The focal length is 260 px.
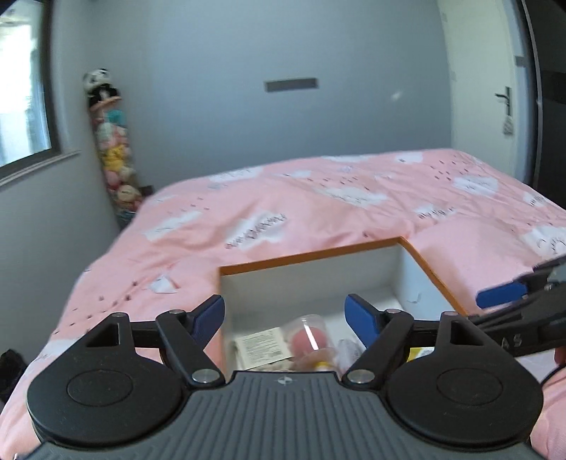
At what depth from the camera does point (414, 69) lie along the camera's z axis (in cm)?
182.6

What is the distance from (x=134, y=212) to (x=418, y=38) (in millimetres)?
2937

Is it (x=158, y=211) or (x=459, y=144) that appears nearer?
(x=158, y=211)

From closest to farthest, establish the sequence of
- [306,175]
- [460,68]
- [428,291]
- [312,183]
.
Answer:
[428,291]
[312,183]
[306,175]
[460,68]

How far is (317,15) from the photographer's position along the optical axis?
1.563 m

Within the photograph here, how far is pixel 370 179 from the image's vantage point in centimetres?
95.8

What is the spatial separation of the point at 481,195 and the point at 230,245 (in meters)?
0.847

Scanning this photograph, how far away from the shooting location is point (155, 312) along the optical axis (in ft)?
1.230

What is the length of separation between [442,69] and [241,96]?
6.377ft

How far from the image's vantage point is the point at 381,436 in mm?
40

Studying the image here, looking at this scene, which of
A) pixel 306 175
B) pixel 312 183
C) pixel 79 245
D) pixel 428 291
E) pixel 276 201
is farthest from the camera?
pixel 79 245

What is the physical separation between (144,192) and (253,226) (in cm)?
176.6

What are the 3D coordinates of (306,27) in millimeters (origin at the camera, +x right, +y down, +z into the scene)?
(183, -1656, 1612)

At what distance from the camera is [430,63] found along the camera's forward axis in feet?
5.899

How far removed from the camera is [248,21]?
5.044ft

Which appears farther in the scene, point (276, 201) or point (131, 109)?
point (131, 109)

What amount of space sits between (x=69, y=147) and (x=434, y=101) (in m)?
3.050

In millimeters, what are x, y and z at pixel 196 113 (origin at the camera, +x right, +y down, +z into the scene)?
(-674, -950, 1810)

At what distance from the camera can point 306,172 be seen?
1068 millimetres

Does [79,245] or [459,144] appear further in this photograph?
[459,144]

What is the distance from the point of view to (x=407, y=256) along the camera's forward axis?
36.6 centimetres

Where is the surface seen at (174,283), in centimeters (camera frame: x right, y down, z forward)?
(-20.2, 8.8, 45.4)

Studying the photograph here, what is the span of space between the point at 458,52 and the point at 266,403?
9.510 ft
